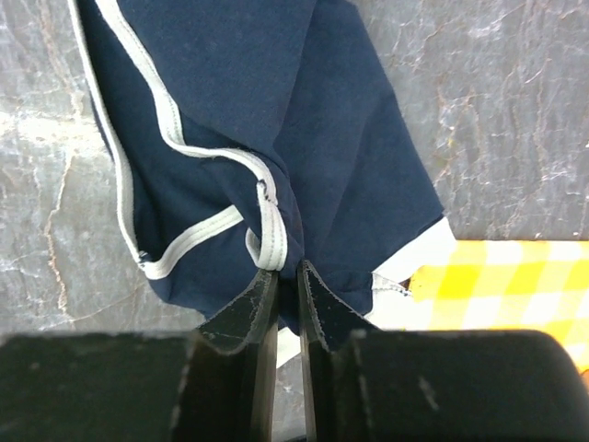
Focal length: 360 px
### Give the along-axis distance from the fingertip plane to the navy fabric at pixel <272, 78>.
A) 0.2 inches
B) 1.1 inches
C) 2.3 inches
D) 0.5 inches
C) 2.3 inches

